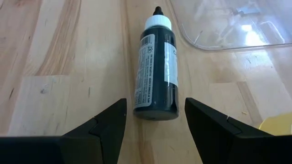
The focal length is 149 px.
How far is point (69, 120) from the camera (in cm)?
12.0
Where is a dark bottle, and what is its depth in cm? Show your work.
Location: (155, 72)
Endpoints: (138, 63), (176, 63)
Size in the image = 176 − 138 = 38 px
True size ≈ 2.9 cm
Depth = focal length × true size / size in the image = 149 × 2.9 / 38 = 11.4 cm
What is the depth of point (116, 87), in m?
0.136
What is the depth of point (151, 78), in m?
0.105
